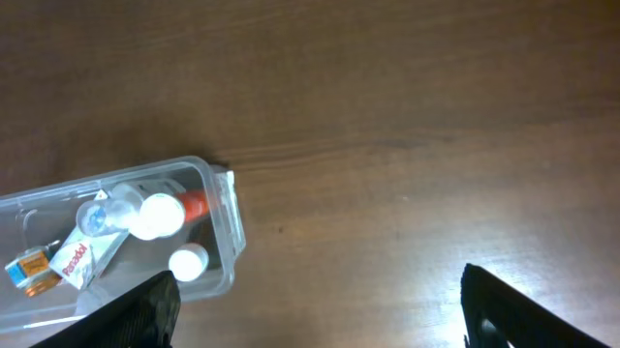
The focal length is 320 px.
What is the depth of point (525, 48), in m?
0.356
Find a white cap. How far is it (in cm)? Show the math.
Position in the image: (188, 261)
Edge pixels: (177, 250), (201, 274)
Size in pixels = sqrt((201 - 177)^2 + (274 - 250)^2) = 34 px
True size: about 3.1 cm
Depth = focal length * true size / size in pixels = 320 * 3.1 / 34 = 29.2 cm
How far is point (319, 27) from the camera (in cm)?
37.0
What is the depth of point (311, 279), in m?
0.386
